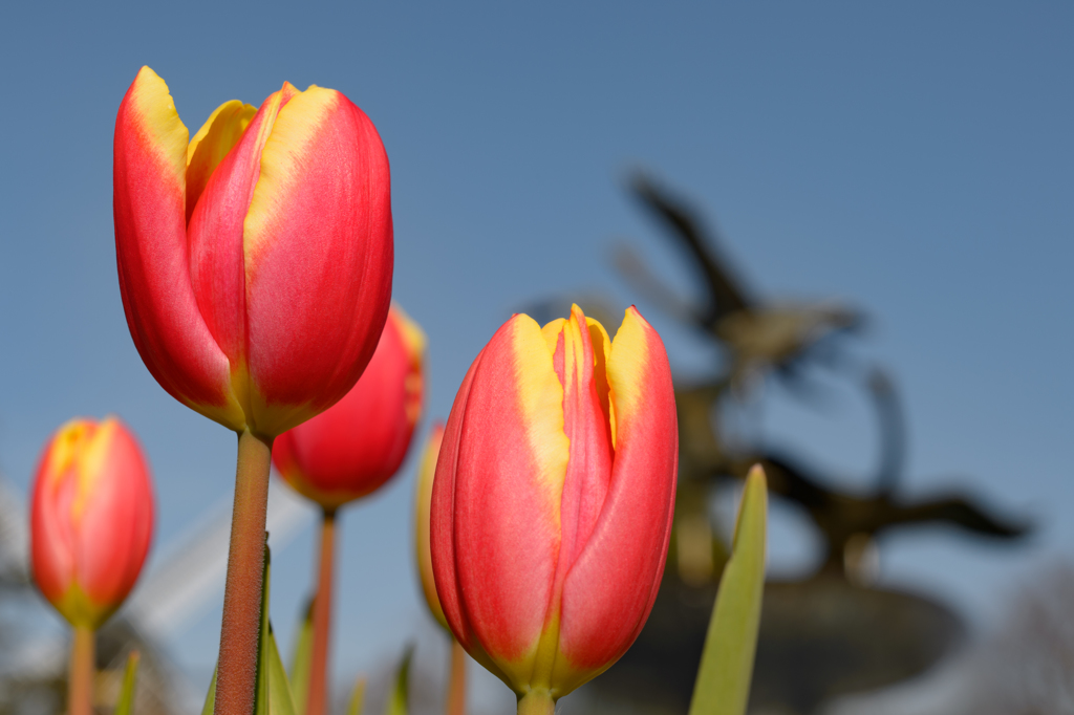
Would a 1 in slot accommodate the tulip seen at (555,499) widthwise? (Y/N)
N
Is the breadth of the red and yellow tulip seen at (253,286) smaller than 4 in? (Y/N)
Y
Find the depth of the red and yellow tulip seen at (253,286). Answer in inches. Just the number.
10.0
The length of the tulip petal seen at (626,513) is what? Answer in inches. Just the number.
2.6
